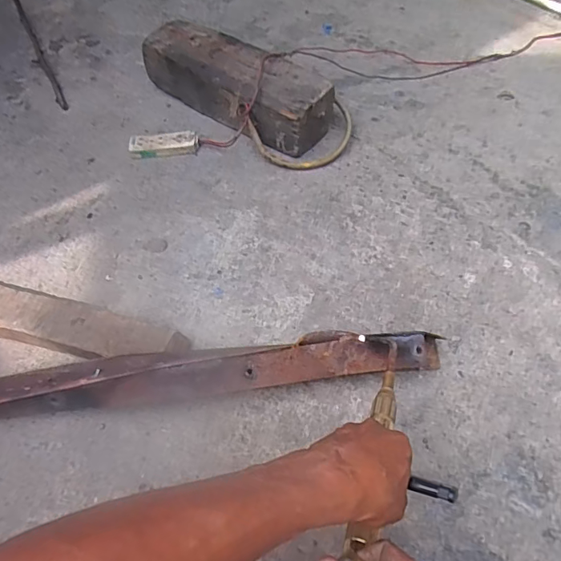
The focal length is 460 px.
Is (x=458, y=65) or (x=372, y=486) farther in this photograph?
(x=458, y=65)

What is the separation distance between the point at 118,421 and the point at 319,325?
1.041 feet

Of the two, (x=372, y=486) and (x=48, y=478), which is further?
(x=48, y=478)

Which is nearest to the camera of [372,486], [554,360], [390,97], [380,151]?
[372,486]

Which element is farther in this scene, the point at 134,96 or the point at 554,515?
the point at 134,96

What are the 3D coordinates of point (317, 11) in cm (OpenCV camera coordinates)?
(10.3, -74.1, 126.5)

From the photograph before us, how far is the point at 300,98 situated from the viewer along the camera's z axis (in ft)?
2.795

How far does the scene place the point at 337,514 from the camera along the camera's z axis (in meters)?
0.291

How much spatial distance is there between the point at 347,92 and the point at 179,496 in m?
0.984

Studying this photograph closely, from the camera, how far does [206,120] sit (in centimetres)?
100.2

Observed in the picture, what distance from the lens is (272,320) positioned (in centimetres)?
71.6

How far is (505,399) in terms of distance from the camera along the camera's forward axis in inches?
24.90

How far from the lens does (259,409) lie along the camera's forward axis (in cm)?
63.4

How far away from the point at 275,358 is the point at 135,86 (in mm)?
820

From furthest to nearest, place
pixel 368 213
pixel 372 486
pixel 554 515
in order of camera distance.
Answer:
1. pixel 368 213
2. pixel 554 515
3. pixel 372 486

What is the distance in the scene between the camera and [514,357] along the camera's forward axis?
26.28 inches

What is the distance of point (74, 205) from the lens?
87.5 centimetres

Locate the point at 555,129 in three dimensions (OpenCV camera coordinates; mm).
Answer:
(570, -313, 951)

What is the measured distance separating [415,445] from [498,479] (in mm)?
104

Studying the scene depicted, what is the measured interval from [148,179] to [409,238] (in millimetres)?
518

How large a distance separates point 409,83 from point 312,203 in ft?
1.417

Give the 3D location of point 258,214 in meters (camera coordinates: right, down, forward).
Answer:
(-0.041, -0.122, 0.845)

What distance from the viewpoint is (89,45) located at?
121.8cm
